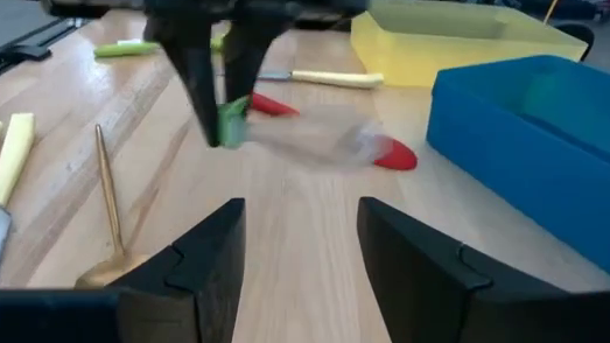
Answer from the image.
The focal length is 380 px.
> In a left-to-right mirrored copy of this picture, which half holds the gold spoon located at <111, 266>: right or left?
Right
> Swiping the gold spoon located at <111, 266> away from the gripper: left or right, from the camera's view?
Left
